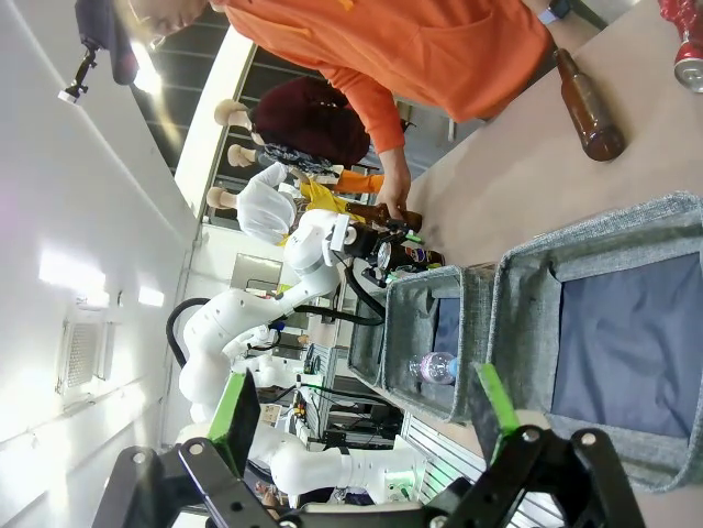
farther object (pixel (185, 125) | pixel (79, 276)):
pixel (185, 125)
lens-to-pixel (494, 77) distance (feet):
2.0
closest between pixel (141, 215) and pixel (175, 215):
pixel (141, 215)
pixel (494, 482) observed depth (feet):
0.3
